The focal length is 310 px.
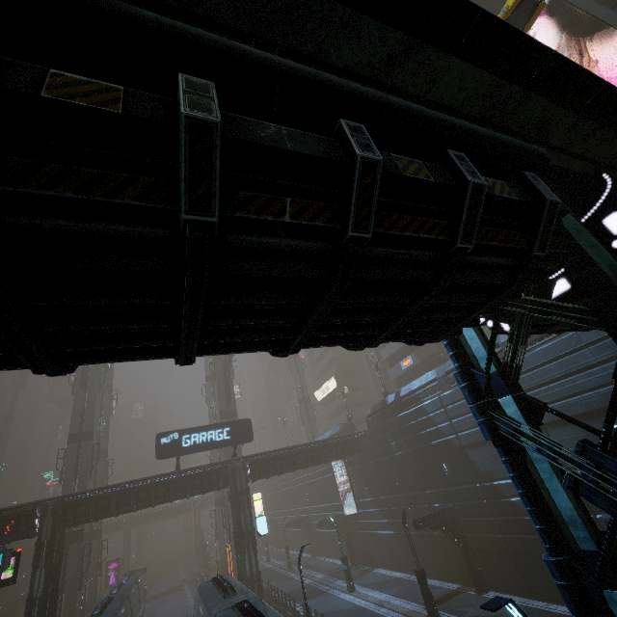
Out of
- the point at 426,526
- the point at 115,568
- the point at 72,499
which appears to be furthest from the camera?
the point at 115,568

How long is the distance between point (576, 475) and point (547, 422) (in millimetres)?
15893

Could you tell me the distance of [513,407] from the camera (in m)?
5.99

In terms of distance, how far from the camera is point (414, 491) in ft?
86.9

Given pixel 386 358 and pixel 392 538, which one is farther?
pixel 386 358

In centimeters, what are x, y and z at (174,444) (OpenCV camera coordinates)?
(-1082, 1098, 2483)

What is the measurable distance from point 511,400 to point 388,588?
92.7 ft

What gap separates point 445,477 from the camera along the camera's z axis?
23.2 m

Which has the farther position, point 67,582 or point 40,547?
point 67,582

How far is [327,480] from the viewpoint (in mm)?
40000

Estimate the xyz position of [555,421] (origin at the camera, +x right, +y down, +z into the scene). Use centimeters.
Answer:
(1320, 605, 1647)

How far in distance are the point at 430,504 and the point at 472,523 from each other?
154 inches

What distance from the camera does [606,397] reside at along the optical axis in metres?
14.5

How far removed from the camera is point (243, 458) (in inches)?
1131

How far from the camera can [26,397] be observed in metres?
77.2

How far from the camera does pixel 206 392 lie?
5056cm

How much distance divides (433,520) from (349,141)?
25.8 meters

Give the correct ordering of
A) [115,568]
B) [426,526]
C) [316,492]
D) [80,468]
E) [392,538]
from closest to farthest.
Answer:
[426,526] < [392,538] < [80,468] < [316,492] < [115,568]

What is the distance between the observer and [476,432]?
20594 millimetres

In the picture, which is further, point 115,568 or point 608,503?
point 115,568

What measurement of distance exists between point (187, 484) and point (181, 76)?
98.2 ft

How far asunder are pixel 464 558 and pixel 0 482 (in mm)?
93454

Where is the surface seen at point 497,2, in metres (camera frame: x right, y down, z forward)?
(18.00, -29.08, 29.31)
